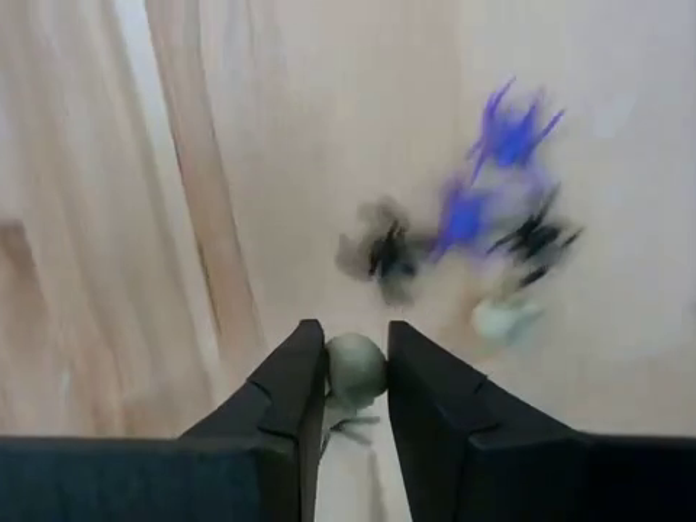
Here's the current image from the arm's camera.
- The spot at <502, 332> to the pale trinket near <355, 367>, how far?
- 80 millimetres
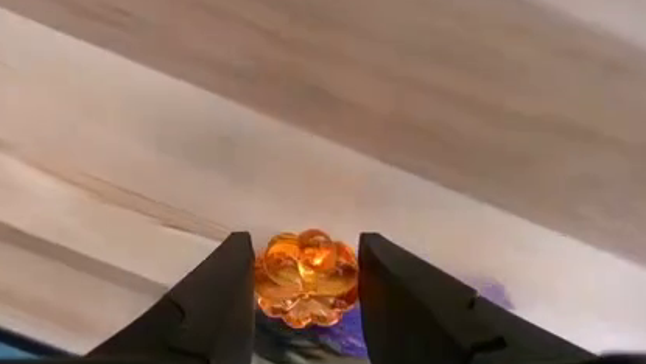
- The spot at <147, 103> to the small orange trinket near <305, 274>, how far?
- 52 millimetres
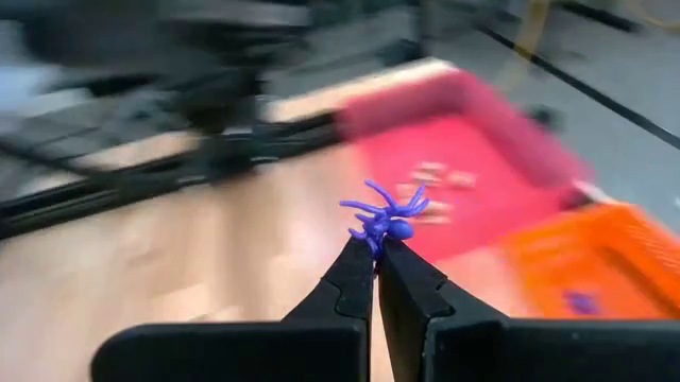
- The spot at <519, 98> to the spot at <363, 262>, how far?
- 2242 millimetres
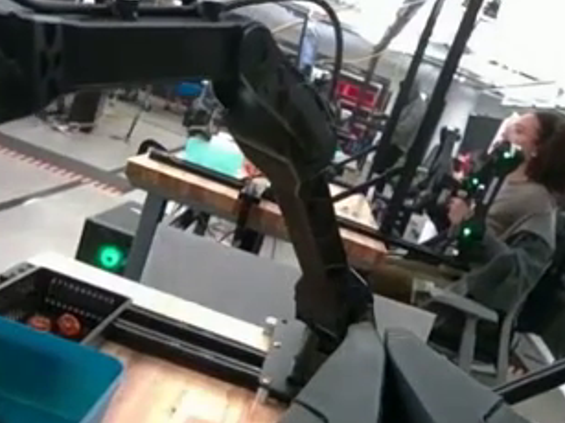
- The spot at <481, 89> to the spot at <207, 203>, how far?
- 3793 millimetres
